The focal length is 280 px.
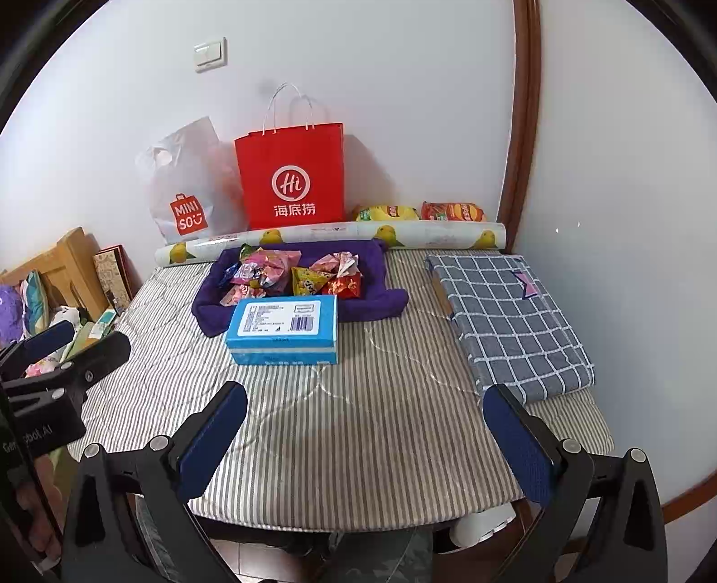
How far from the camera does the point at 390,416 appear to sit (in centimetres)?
32.0

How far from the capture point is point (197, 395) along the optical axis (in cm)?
33.1

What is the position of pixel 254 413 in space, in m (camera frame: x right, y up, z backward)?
(-0.136, -0.156, -0.321)

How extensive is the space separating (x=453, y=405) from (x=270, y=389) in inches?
9.67

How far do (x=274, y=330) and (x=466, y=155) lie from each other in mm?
647

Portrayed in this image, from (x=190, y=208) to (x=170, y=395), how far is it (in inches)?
16.61

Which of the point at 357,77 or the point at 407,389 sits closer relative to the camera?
the point at 407,389

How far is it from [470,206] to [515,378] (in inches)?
19.84

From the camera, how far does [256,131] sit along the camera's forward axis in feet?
1.898

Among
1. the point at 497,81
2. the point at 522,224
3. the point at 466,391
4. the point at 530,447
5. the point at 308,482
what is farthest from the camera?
the point at 522,224

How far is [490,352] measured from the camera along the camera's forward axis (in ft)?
1.162

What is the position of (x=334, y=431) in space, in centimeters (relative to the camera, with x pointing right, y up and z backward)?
(-2.9, -16.8, -30.5)

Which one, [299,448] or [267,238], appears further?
[267,238]

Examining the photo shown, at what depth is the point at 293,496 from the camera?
0.239 meters

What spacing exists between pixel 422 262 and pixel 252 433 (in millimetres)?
468

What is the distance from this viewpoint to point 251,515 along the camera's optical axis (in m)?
0.215

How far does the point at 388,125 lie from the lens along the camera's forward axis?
0.599m

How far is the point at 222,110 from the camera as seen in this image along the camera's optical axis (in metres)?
0.530

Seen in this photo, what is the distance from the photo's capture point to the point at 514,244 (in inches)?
29.14

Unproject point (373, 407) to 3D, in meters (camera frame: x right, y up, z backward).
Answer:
(0.018, -0.146, -0.331)

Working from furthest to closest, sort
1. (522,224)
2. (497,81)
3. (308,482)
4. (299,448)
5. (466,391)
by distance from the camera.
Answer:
(522,224), (497,81), (466,391), (299,448), (308,482)

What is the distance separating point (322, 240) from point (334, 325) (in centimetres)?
27.4

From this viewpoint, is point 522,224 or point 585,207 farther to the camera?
point 522,224
